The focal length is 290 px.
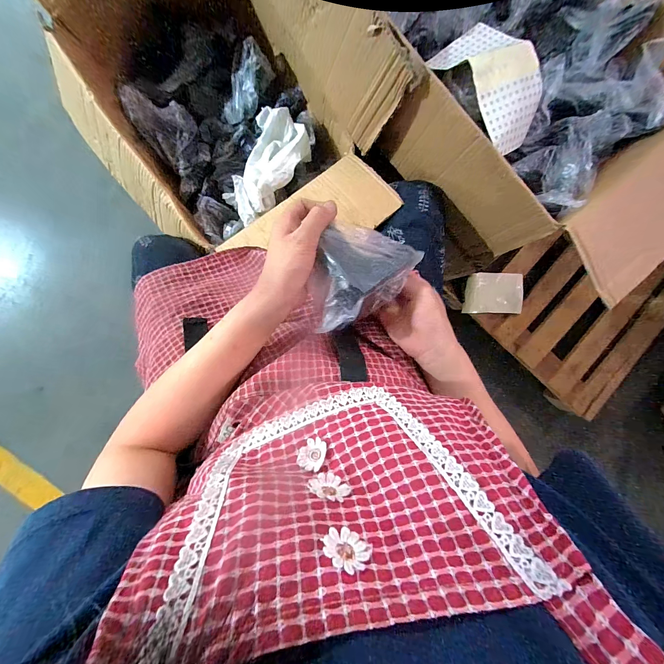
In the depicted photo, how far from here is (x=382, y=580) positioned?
0.157 metres

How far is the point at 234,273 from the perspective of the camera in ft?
1.668

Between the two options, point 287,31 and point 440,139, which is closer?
point 440,139

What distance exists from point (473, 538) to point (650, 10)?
2.764 ft

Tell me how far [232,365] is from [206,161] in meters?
0.586

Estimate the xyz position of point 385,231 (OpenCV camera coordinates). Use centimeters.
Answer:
(9.1, -17.1, 49.2)

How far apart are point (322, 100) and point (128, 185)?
1.483 ft

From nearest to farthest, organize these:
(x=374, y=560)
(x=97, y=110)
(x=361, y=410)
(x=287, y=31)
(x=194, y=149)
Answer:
(x=374, y=560)
(x=361, y=410)
(x=97, y=110)
(x=287, y=31)
(x=194, y=149)

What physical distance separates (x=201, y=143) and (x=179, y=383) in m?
0.625

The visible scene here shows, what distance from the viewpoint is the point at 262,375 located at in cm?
31.3

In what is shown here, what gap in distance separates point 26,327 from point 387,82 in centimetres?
126.4

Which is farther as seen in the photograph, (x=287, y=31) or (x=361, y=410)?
(x=287, y=31)

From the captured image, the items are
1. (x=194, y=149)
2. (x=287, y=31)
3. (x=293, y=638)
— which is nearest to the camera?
(x=293, y=638)

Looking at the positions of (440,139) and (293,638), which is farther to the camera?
(440,139)

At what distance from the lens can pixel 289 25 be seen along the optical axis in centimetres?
56.6

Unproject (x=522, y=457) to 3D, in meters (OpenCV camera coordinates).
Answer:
(0.231, 0.152, 0.351)

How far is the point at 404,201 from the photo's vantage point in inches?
20.20

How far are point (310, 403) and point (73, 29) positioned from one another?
79.7cm

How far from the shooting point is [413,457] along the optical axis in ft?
0.663

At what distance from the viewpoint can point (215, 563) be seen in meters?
0.158

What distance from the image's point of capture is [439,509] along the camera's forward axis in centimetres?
17.9

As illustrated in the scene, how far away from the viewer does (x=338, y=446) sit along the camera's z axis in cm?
22.6

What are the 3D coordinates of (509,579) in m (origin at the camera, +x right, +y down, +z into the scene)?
(0.095, 0.132, 0.155)
